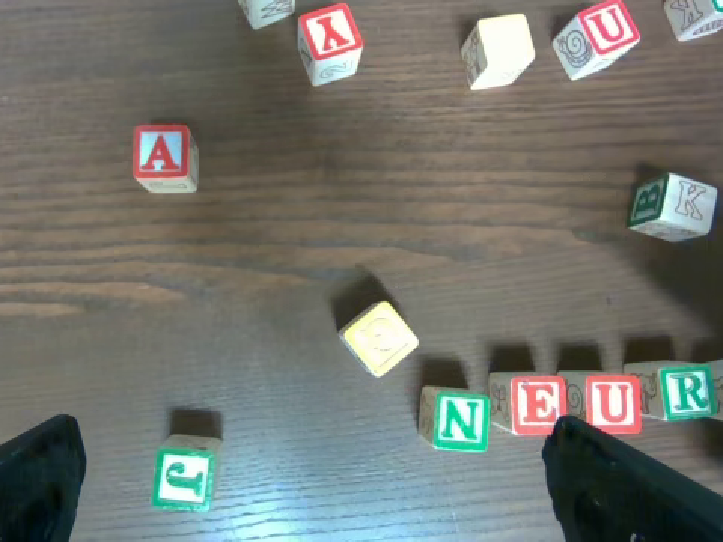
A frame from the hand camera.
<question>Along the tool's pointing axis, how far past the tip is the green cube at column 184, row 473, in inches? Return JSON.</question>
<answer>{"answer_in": 4.2}</answer>
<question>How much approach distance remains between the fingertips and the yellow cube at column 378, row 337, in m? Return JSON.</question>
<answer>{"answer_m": 0.148}</answer>
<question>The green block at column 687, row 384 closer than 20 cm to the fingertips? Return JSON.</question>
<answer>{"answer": false}</answer>
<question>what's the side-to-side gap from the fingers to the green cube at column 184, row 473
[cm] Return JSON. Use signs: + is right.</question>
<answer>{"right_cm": -6.4}</answer>
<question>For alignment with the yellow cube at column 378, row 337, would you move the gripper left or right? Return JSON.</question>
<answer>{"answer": "right"}</answer>
